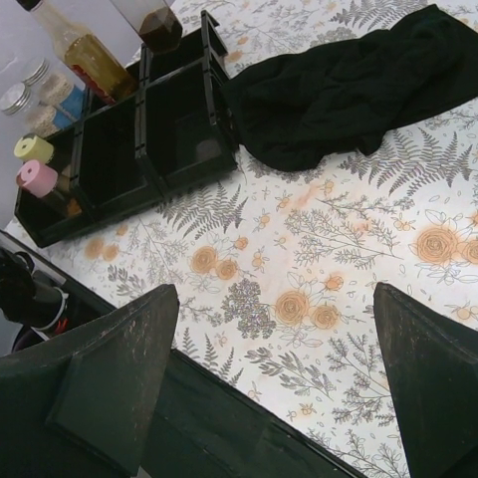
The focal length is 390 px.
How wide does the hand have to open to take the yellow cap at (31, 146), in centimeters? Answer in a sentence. The breadth of the yellow cap at (31, 146) is about 3.9 centimeters.
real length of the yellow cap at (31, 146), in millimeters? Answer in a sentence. The true length of the yellow cap at (31, 146), not its pixel size, is 56 millimeters.
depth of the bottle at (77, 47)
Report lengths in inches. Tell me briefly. The depth of the bottle at (77, 47) is 22.8 inches.
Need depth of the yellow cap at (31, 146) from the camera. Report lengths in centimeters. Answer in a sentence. Measured from the camera, the yellow cap at (31, 146) is 60.0 centimeters away.
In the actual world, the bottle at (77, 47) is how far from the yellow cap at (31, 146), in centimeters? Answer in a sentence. The real-world distance between the bottle at (77, 47) and the yellow cap at (31, 146) is approximately 16.7 centimeters.
